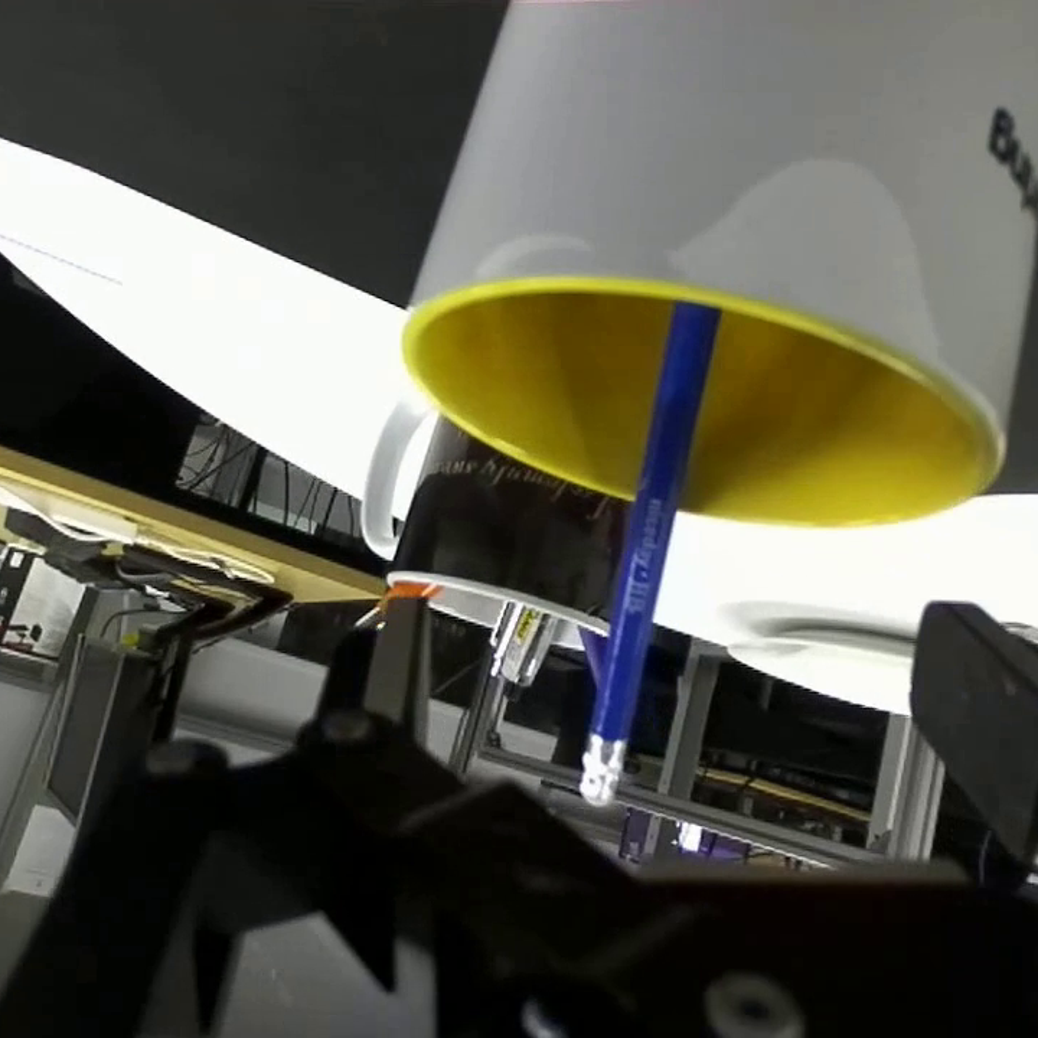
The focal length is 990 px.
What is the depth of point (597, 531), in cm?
31.4
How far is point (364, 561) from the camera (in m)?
1.312
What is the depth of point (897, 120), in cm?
10.7
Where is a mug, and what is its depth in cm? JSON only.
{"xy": [763, 160], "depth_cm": 10.4}
